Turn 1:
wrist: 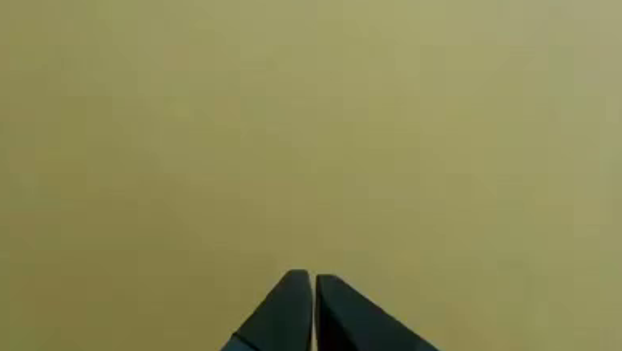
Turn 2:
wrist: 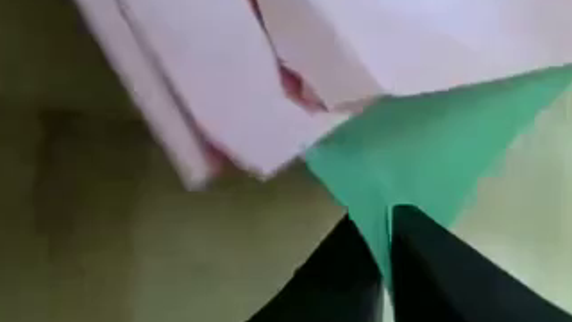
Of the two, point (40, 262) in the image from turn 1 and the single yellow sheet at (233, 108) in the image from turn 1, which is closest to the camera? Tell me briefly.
Closer: point (40, 262) in the image from turn 1

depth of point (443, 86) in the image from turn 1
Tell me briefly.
The depth is 7.2 inches.

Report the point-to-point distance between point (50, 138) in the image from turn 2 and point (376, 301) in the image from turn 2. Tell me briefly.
Somewhere around 2.5 inches.

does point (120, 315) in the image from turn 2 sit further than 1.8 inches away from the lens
Yep.

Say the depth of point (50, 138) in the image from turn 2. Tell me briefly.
Roughly 4.0 inches.

